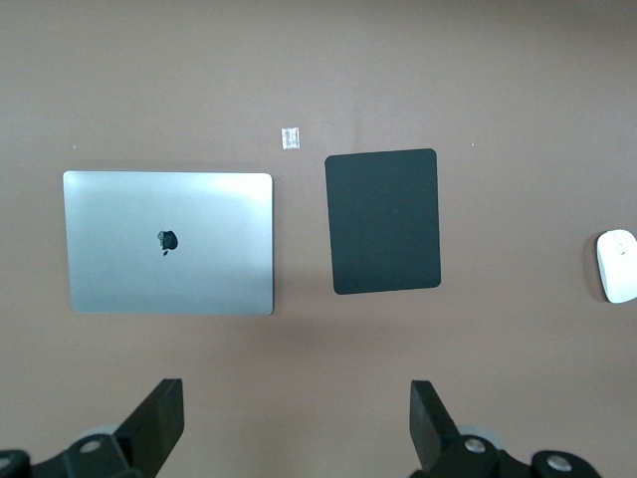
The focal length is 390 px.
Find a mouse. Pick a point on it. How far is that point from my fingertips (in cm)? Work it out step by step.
Where the fingertips would meet: pixel (297, 389), depth: about 16.4 cm
Mouse: pixel (619, 265), depth: about 56.8 cm
Ahead = object depth - fingertip depth = 56.8 - 16.4 = 40.4 cm
Right of the fingertips: about 45.3 cm
Down from the fingertips: about -2.9 cm
Straight-line distance = sqrt(ahead^2 + right^2 + down^2) = sqrt(40.4^2 + 45.3^2 + (-2.9)^2) = 60.8 cm
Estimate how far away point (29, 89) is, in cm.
54.7
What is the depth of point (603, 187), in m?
0.569
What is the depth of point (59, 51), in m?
0.540
